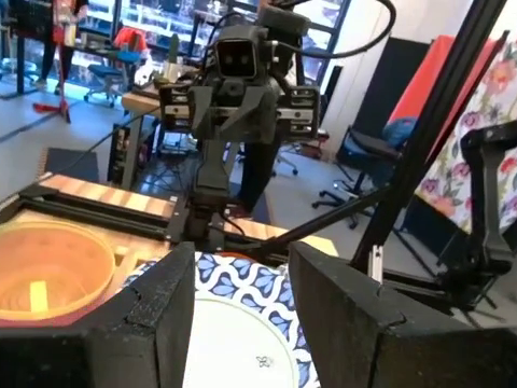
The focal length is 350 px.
How far does the TCP still need to travel forward to reach the level of the bowl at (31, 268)?
Answer: About 0.184 m.
From the gripper's perspective, how far above or below its aim is the bowl?
Answer: Down 0.118 m.
Which side would I find the bowl on relative to my fingers, left or right?
Answer: Left.
